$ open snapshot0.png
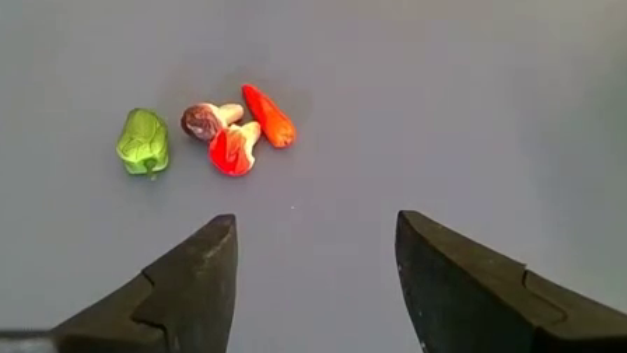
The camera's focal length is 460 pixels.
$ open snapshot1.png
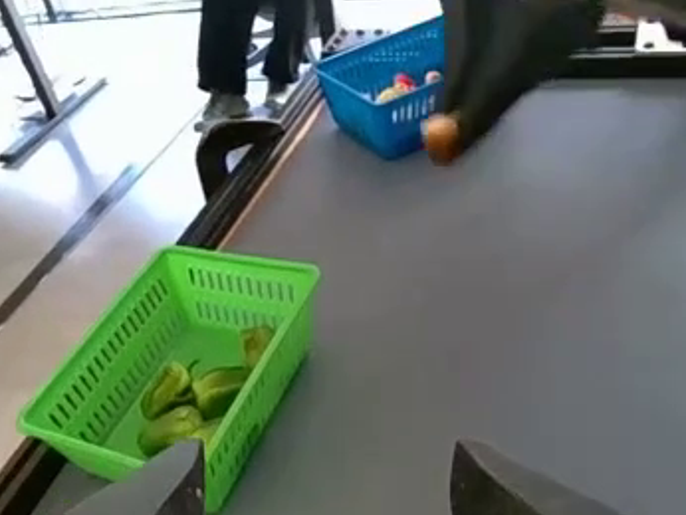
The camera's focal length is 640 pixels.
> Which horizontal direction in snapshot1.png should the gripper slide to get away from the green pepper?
Right
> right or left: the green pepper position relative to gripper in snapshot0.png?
Left
